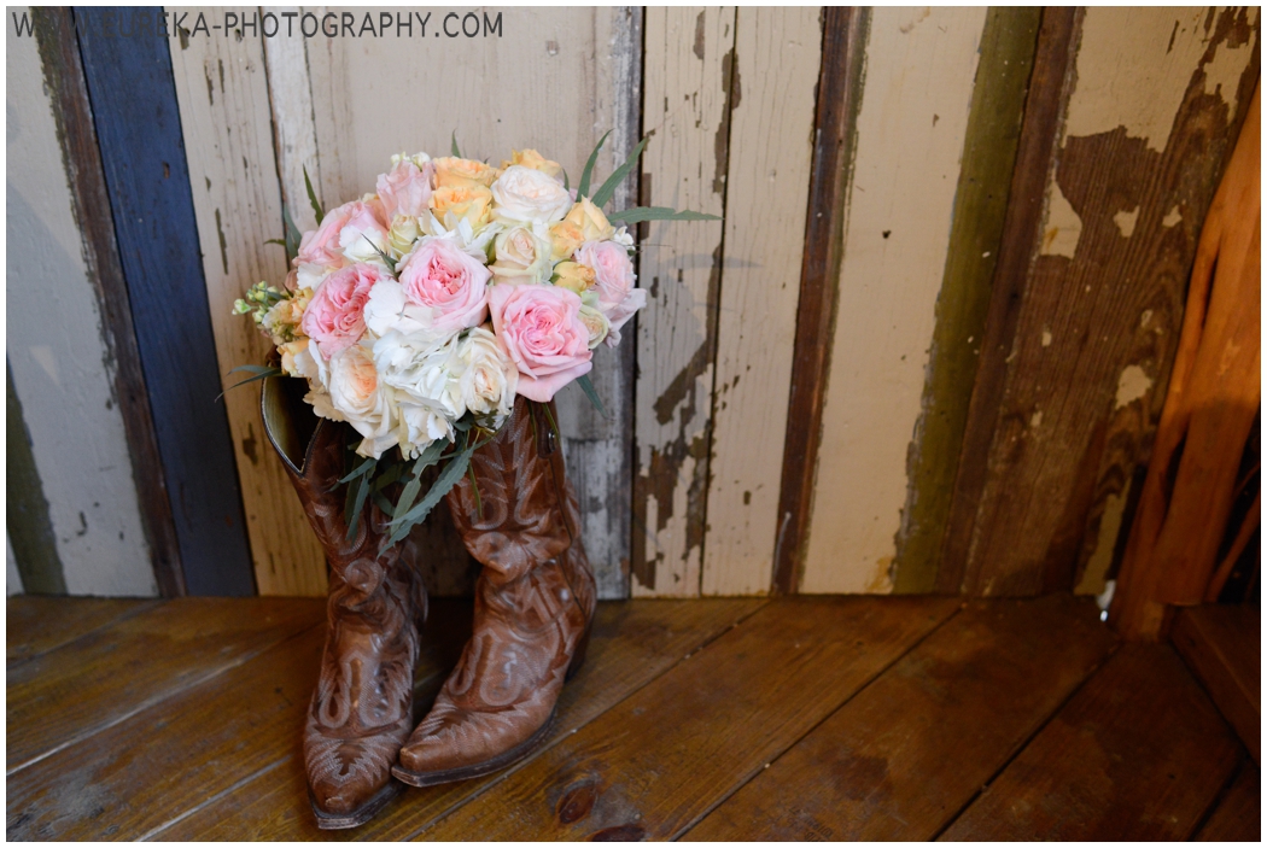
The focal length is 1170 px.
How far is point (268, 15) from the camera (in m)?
0.881
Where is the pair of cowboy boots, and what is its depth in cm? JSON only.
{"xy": [395, 613], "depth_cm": 93.8}
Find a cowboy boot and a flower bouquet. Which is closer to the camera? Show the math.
Cowboy boot: at (352, 624), depth ≈ 92.2 cm
Flower bouquet: at (448, 311), depth ≈ 76.0 cm
Comparison: 76.0 < 92.2
Closer: flower bouquet
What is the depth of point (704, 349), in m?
0.992
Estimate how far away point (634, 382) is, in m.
1.002
